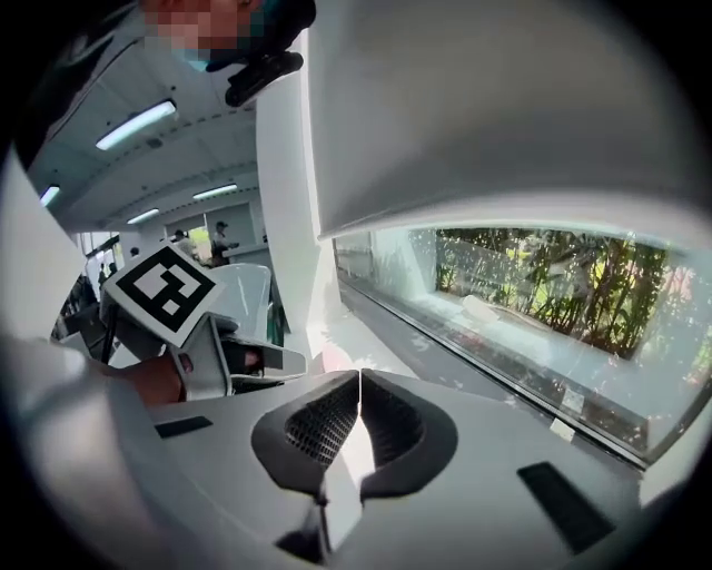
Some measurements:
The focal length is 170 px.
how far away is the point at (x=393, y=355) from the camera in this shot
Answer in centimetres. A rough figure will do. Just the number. 41
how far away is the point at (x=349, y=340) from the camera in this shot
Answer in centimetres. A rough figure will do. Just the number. 51
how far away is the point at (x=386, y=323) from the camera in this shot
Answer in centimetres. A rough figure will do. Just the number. 49
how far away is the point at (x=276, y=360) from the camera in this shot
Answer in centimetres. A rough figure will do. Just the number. 14
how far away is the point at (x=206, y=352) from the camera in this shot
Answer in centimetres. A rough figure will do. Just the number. 8
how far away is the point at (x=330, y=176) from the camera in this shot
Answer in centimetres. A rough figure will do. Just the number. 34
